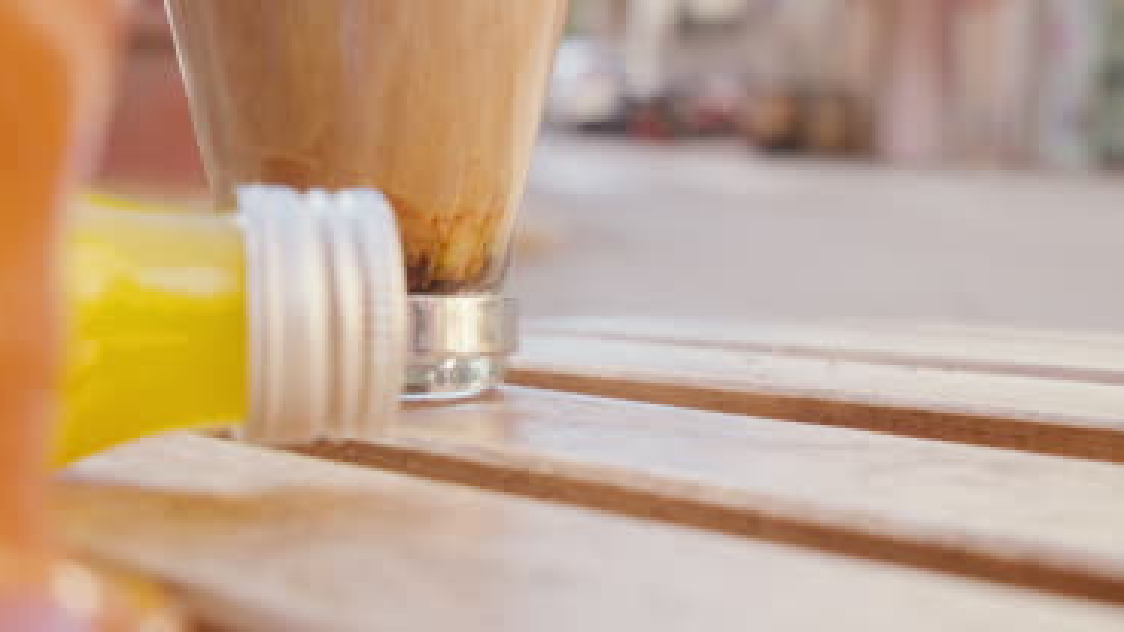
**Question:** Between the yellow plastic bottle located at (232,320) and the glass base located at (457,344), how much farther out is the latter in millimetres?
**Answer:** approx. 92 mm

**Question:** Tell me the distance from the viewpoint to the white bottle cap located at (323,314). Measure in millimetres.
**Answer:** approx. 354 mm

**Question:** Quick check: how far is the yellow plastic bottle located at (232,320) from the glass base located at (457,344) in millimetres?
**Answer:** approx. 100 mm

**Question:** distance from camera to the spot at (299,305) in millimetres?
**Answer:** approx. 353 mm

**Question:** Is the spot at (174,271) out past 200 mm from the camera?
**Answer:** yes

